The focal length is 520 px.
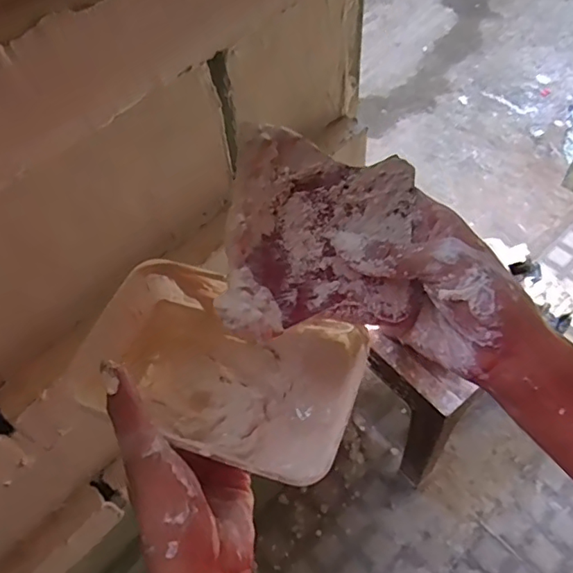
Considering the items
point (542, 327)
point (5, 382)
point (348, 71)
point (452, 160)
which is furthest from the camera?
point (452, 160)

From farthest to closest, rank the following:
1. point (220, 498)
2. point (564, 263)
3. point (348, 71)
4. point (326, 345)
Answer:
1. point (564, 263)
2. point (348, 71)
3. point (326, 345)
4. point (220, 498)

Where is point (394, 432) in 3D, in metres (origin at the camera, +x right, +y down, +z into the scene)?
(0.324, 0.439, 1.566)

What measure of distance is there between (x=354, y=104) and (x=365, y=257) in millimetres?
425

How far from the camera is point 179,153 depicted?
499 millimetres

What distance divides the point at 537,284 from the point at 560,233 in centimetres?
87.6

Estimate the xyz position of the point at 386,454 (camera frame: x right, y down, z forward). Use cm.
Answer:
(29.6, 49.4, 153.5)

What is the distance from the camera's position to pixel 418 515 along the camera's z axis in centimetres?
143.0

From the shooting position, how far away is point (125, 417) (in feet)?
0.936

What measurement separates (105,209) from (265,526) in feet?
3.976

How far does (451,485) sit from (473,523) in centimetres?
10.8

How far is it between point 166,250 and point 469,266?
35.8cm

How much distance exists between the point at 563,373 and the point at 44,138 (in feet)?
1.140

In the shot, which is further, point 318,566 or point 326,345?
point 318,566

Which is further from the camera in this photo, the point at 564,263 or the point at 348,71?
the point at 564,263

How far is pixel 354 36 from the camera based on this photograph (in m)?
0.586

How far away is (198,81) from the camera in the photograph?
0.463 meters

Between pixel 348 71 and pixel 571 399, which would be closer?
pixel 571 399

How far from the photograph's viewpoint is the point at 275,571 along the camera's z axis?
4.463ft

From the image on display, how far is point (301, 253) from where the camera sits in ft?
0.989

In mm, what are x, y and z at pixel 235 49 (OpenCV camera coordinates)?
(-46, -213, 469)

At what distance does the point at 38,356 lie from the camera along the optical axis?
1.645 ft

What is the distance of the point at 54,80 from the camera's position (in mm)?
330
